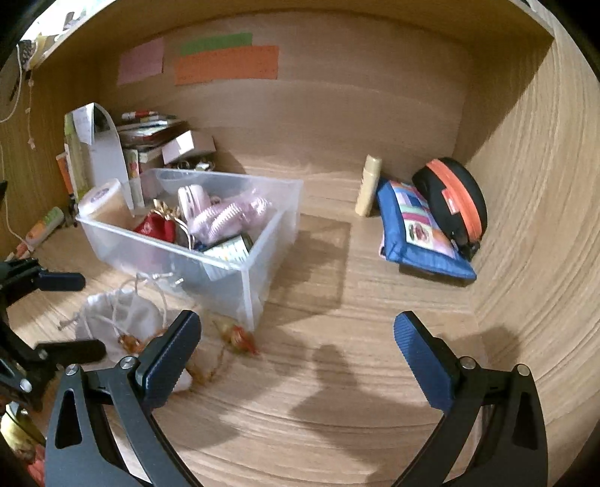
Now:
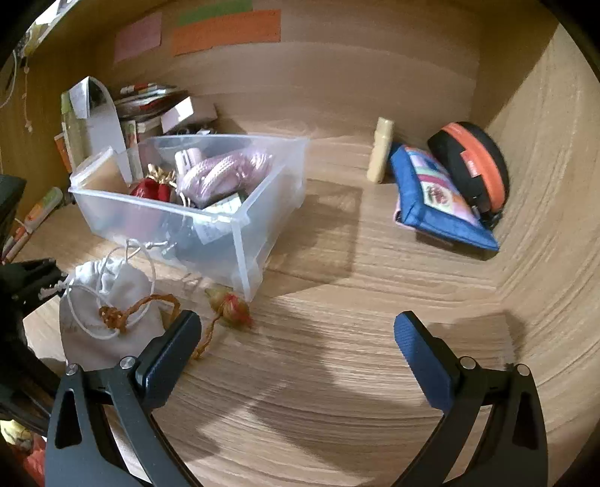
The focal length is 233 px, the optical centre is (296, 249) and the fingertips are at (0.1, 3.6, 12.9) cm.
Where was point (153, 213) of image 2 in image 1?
[166, 253]
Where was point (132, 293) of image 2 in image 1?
[146, 322]
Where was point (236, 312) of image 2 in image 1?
[243, 341]
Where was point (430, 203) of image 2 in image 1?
[411, 240]
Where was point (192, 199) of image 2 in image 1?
[199, 239]
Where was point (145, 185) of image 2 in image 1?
[152, 220]
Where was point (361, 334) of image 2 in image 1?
[350, 357]
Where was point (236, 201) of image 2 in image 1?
[240, 244]
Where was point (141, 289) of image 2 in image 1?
[154, 319]
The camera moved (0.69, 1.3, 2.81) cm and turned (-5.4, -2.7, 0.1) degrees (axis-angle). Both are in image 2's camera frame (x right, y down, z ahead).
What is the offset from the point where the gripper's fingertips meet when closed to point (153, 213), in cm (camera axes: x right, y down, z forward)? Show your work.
Same point in image 1: (166, 253)
Lens distortion: too large to triangulate
Estimated depth: about 14.1 cm
Right of the camera: about -10.1 cm
Down from the camera: about -2.5 cm
Offset = (right, down, depth) - fingertips = (-10.1, -2.5, 14.1) - (0.1, 3.6, 12.9) = (-10.2, -6.1, 1.2) cm
Between the fingers? no
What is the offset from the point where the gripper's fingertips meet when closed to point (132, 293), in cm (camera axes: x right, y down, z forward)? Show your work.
Same point in image 1: (146, 322)
Lens distortion: too large to triangulate
Estimated depth: about 12.7 cm
Right of the camera: about -11.1 cm
Down from the camera: about 2.9 cm
Offset = (right, down, depth) - fingertips = (-11.1, 2.9, 12.7) - (0.1, 3.6, 12.9) = (-11.2, -0.7, -0.2) cm
Between the fingers? no
